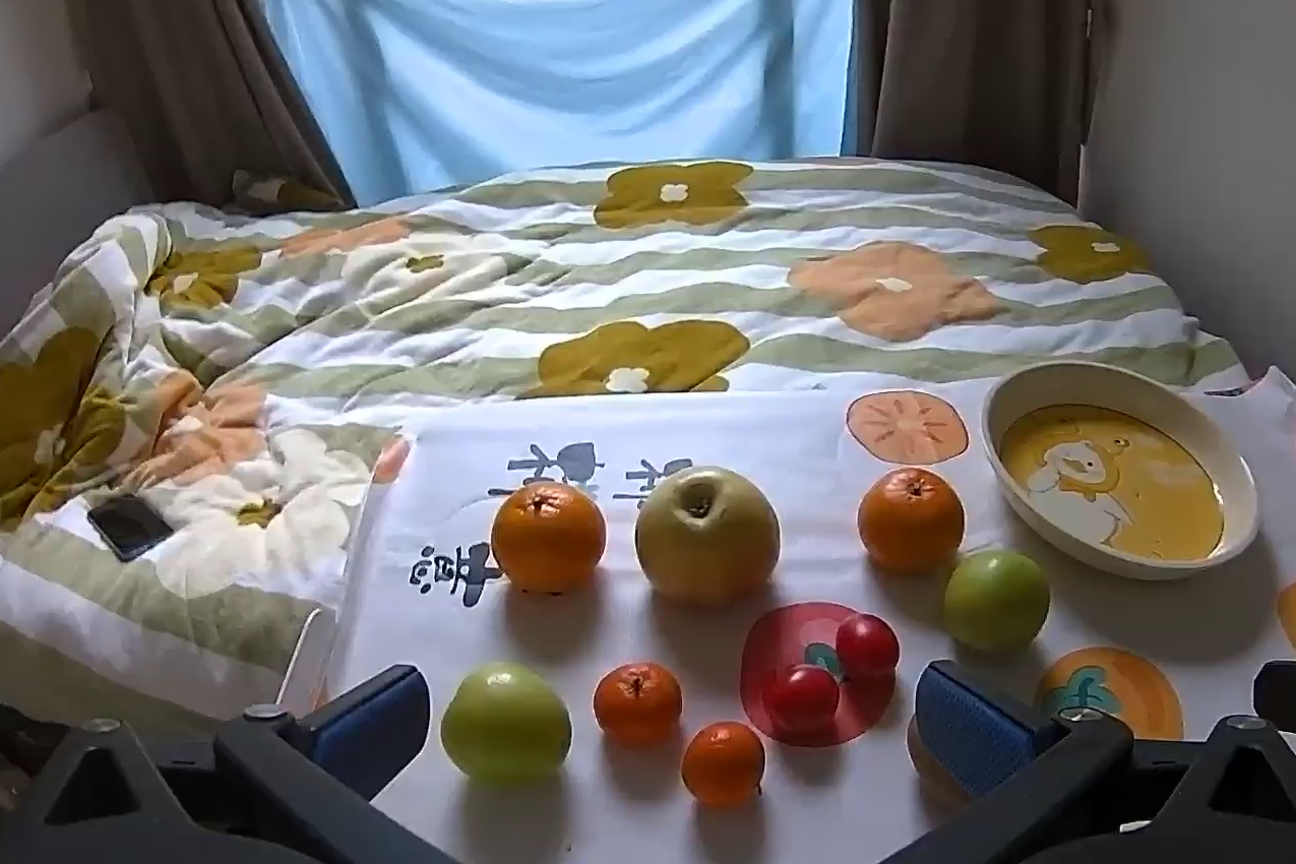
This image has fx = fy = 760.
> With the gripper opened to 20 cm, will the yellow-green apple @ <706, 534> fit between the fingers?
Yes
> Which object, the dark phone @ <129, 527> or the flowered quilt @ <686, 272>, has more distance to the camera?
The flowered quilt
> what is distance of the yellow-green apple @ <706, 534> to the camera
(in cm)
36.6 cm
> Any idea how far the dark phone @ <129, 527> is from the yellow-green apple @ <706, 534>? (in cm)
77.8 cm
